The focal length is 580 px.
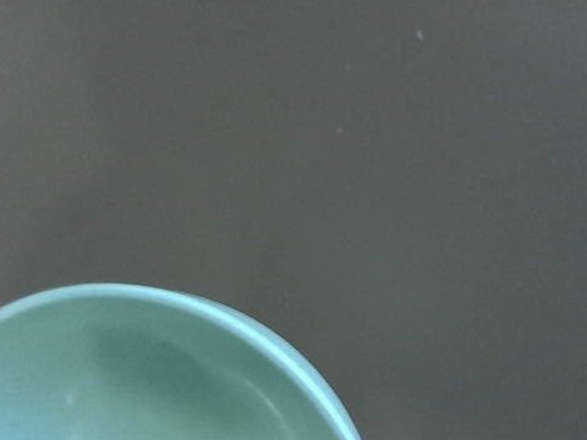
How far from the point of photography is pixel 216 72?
221 millimetres

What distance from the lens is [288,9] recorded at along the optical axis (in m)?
0.210

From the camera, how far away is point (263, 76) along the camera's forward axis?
215mm

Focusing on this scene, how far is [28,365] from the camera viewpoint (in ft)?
0.614

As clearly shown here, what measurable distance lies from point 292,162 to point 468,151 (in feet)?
0.206

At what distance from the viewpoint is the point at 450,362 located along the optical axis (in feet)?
0.649

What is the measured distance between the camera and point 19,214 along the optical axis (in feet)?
0.833

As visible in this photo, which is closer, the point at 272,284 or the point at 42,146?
the point at 272,284

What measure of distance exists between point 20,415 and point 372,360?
0.116 m

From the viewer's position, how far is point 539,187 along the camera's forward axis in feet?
0.609

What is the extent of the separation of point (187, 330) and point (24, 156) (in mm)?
117

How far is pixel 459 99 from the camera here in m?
0.193

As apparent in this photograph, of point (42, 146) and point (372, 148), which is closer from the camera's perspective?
point (372, 148)

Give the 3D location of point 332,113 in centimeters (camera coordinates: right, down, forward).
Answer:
(1.4, -3.8, 20.7)

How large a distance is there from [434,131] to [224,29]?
0.088m

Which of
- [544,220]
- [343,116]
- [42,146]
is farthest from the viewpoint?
[42,146]

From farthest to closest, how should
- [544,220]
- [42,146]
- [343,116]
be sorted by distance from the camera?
[42,146] > [343,116] > [544,220]

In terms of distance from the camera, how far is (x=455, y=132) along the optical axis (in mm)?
193

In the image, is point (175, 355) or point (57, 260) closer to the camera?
point (175, 355)

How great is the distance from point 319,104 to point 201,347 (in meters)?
0.093

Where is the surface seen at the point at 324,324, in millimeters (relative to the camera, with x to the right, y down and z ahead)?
(12, 38, 212)

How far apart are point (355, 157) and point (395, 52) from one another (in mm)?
39

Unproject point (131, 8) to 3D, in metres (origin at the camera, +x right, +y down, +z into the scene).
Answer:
(-0.063, -0.083, 0.231)
